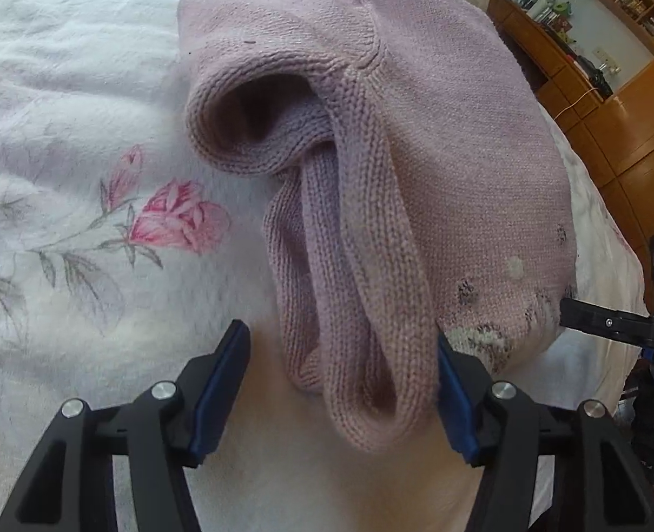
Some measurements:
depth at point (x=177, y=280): 11.2 cm
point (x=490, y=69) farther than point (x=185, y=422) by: 9.9 cm
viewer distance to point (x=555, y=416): 6.8 cm
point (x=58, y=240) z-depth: 9.4 cm
